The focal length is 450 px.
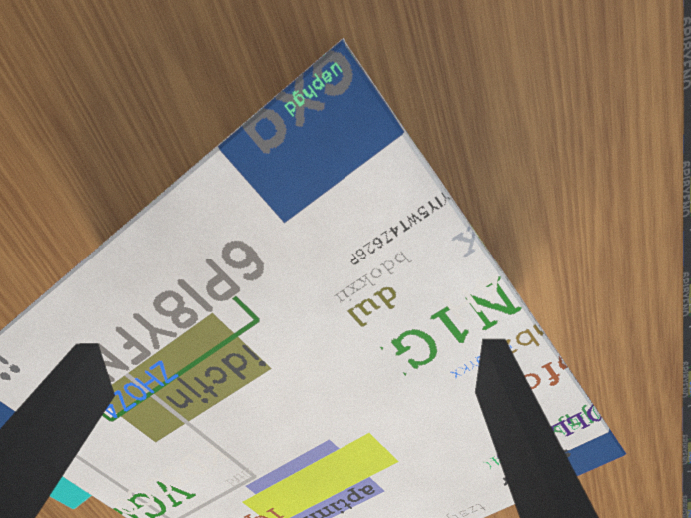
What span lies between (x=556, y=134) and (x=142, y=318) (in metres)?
0.17

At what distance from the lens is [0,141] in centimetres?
19.0

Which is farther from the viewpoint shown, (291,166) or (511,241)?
(511,241)

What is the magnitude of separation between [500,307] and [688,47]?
95.0 cm

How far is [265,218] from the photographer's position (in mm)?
102

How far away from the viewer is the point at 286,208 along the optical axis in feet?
0.33

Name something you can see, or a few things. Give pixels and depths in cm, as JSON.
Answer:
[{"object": "box", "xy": [296, 335], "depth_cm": 11.6}]

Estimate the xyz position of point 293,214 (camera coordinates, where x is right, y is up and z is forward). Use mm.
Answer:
(-12, 10, 101)

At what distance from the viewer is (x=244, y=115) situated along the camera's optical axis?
7.31 inches

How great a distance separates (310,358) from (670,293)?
0.20m

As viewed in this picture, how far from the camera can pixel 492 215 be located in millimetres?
205

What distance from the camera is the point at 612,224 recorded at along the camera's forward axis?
0.21 m

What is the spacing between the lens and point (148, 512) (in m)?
0.15

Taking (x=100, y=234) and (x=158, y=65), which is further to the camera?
(x=100, y=234)

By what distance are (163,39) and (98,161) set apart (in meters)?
0.06

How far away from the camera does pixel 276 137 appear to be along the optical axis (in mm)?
94

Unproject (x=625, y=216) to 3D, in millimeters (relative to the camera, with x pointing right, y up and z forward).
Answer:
(127, 20, 206)

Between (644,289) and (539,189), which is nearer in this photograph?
(539,189)
